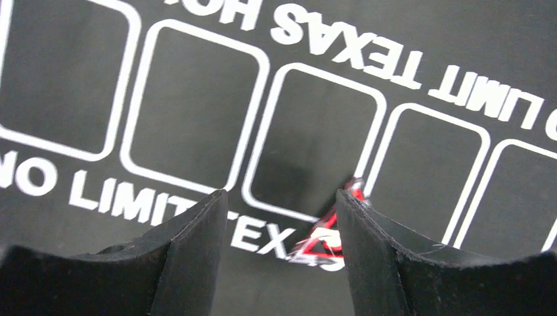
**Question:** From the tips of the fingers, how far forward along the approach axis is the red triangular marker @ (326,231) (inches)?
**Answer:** 0.6

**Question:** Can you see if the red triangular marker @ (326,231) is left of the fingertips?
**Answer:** no

